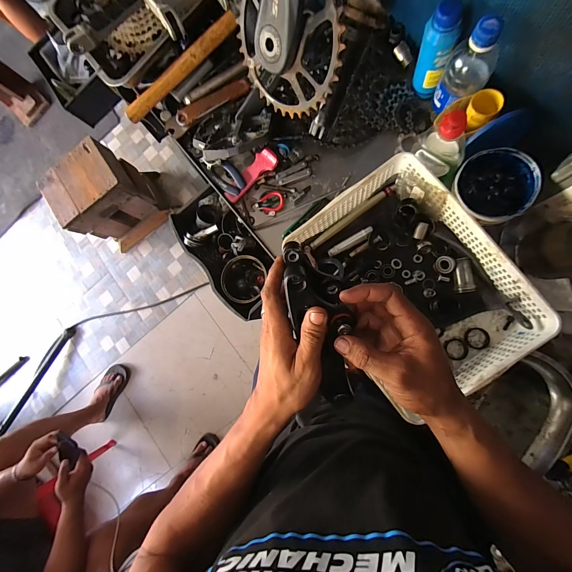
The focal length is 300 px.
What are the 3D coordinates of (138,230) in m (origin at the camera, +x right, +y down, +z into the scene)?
(-0.740, -0.277, 1.504)

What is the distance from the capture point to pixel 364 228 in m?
0.512

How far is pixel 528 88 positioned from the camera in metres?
0.408

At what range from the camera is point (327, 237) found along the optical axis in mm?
522

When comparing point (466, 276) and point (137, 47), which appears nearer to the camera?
point (466, 276)

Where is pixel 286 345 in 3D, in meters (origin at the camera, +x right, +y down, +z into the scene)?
(0.001, 0.060, 0.300)

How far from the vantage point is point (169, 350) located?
1483mm

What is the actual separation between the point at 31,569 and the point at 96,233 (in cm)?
124.6

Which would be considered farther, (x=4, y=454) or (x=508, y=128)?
(x=4, y=454)

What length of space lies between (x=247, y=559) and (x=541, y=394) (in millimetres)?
487

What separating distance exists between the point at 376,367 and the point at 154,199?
1437mm

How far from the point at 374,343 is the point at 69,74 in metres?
1.421

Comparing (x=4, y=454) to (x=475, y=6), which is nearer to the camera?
(x=475, y=6)

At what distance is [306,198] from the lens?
557 mm

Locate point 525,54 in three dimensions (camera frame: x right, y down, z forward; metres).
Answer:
(0.306, -0.296, 0.384)

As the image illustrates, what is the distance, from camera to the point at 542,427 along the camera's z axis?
0.452m

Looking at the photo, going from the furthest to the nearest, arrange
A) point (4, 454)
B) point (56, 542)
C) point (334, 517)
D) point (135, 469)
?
1. point (135, 469)
2. point (4, 454)
3. point (56, 542)
4. point (334, 517)

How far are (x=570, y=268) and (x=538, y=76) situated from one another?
252 mm

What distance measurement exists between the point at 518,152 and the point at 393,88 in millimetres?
231

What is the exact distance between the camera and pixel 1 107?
171.4 cm

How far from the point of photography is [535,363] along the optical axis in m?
0.458

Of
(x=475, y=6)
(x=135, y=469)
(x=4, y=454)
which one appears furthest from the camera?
(x=135, y=469)

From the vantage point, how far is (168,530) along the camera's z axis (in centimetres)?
32.1
